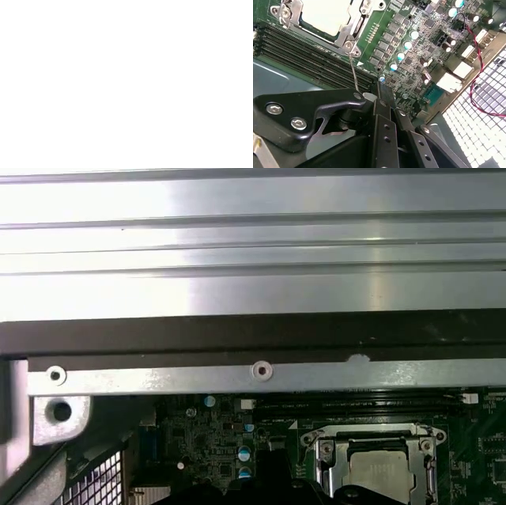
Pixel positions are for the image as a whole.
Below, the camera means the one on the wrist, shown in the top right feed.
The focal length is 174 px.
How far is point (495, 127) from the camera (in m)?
0.136
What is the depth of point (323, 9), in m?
0.168
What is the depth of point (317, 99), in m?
0.091
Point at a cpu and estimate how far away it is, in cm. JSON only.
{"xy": [324, 15], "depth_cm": 17.1}
